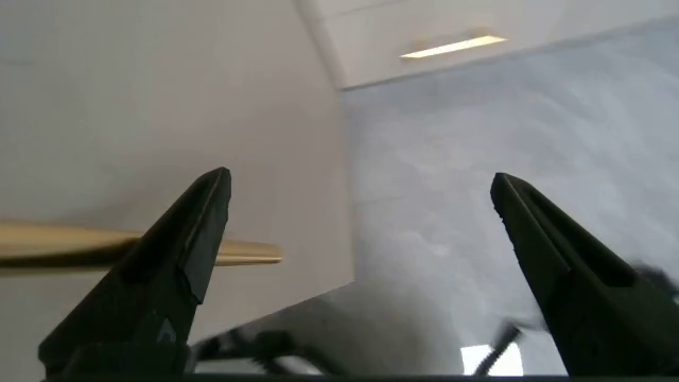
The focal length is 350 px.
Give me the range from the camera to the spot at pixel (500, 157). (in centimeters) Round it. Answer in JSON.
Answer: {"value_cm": 74}
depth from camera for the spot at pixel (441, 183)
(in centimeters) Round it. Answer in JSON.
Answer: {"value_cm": 75}
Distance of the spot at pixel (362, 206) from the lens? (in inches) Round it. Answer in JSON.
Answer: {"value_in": 30}
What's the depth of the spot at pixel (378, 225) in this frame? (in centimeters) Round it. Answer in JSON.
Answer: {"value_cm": 75}
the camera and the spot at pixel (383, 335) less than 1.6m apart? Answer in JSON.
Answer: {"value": true}
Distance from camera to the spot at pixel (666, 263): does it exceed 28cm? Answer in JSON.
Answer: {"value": true}
